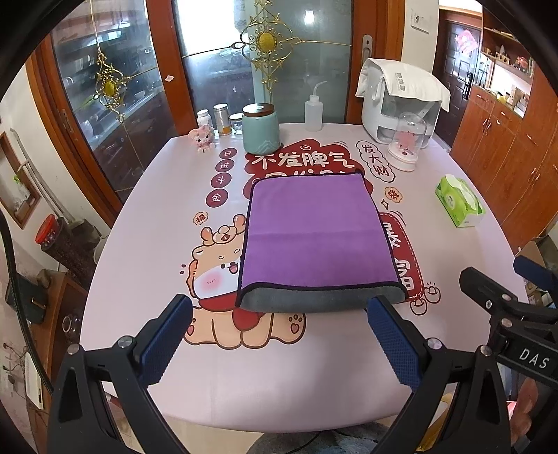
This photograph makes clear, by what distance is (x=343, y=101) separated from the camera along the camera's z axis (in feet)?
2.285

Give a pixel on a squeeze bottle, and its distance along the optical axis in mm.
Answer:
(313, 112), 632 mm

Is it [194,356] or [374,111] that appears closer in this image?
[194,356]

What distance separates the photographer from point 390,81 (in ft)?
1.414

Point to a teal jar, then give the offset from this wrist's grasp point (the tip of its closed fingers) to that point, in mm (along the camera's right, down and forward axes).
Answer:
(260, 129), offset (-47, -323, 399)

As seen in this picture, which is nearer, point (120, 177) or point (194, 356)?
point (194, 356)

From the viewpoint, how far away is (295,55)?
548 mm

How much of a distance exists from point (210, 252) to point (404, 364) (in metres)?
0.389

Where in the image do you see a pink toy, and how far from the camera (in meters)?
[202,138], 0.605 meters

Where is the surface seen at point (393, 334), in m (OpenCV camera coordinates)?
(0.052, 0.044, 0.080)

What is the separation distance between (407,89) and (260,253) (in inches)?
24.64

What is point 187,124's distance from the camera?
72.1cm

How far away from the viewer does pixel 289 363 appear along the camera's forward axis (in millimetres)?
284

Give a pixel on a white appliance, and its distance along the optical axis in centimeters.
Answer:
[398,105], 50.8 centimeters

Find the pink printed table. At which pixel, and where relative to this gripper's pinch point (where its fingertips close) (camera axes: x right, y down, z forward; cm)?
[146, 244], offset (-29.9, -1.5, 29.7)

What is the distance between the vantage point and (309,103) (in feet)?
2.009

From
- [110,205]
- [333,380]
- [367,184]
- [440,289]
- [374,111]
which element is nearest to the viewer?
[333,380]

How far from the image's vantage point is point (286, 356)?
290 mm

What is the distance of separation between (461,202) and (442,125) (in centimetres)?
295.6

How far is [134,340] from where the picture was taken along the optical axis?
6.6cm

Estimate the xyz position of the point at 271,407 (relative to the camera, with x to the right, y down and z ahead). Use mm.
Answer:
(-9, 250, 242)

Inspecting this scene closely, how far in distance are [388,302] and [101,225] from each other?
5.465ft

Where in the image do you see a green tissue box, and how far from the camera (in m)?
(460, 201), 0.383 m
